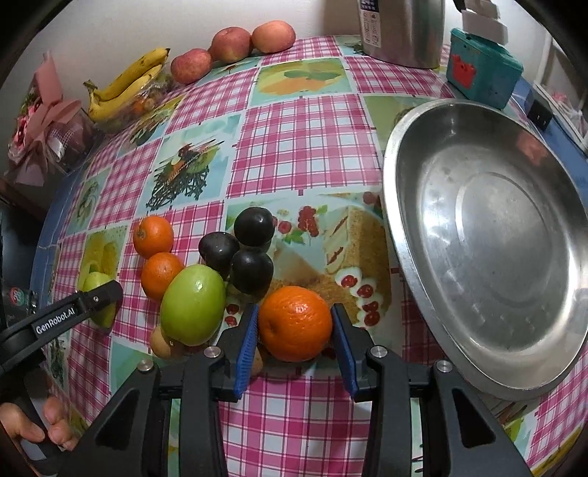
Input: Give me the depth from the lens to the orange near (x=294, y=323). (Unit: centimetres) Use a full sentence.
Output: In this image, the depth of the orange near (x=294, y=323) is roughly 9.6 centimetres.
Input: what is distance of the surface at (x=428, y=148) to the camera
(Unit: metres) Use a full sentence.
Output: The surface at (x=428, y=148) lies at roughly 0.132 metres from the camera.
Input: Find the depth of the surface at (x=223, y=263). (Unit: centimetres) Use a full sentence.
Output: In camera coordinates, the surface at (x=223, y=263) has a depth of 13.5 centimetres.
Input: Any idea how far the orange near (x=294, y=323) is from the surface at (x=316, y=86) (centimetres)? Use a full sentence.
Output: The distance separating the orange near (x=294, y=323) and the surface at (x=316, y=86) is roughly 23.7 centimetres.
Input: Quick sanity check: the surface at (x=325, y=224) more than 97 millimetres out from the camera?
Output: Yes
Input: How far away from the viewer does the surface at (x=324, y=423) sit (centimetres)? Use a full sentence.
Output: Relative to the camera, the surface at (x=324, y=423) sits at a depth of 10.0 centimetres.
